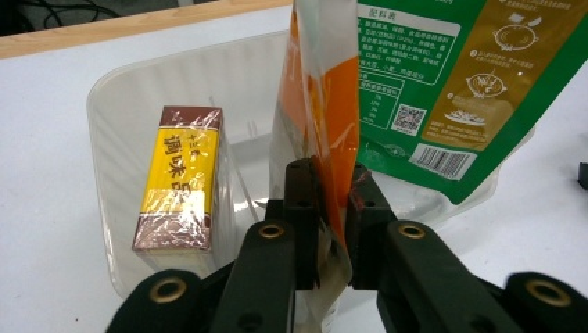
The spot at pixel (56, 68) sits 286 mm from the camera.
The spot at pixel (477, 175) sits 213 mm from the camera.
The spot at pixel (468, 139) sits 202 mm from the camera.
